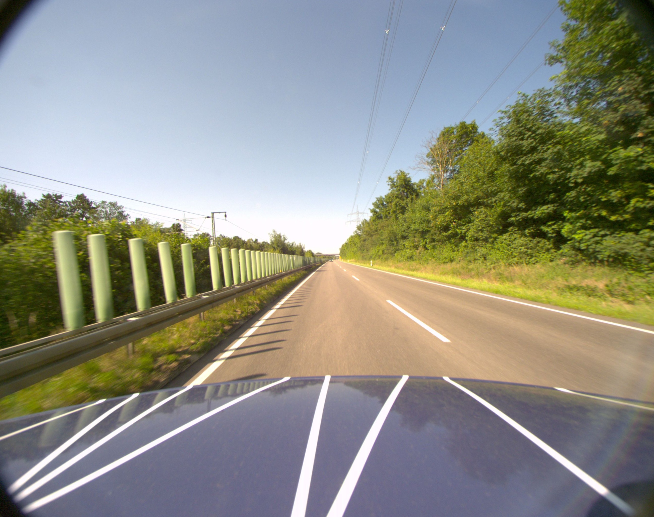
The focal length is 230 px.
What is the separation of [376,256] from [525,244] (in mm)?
37282

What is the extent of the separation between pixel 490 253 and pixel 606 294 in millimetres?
7832

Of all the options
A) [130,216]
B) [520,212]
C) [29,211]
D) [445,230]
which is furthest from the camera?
[130,216]

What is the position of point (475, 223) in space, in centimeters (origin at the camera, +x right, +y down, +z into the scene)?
(984, -253, 1539)

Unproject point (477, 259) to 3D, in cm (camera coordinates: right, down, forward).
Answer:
(1039, -9, 1595)

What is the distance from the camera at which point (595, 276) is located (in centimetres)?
837

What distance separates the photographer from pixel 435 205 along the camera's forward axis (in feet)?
73.7

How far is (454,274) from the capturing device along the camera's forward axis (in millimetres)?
15657

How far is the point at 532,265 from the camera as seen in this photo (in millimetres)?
11473

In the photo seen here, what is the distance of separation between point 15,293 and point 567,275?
16.3 metres

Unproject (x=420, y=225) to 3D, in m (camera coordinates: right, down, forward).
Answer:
(9.11, -3.47, 22.55)

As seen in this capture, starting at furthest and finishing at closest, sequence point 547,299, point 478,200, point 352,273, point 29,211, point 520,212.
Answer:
point 29,211
point 352,273
point 478,200
point 520,212
point 547,299

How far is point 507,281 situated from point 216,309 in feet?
41.1

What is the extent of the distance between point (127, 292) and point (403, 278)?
1547 centimetres

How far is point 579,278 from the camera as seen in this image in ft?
28.1

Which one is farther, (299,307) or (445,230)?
(445,230)

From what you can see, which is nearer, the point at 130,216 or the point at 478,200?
the point at 478,200

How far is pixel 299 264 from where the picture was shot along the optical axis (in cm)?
2356

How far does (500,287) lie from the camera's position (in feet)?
35.2

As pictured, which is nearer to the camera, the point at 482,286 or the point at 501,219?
the point at 482,286

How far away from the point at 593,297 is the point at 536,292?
198 cm

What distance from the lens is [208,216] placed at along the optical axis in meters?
24.9

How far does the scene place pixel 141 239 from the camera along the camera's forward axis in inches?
335
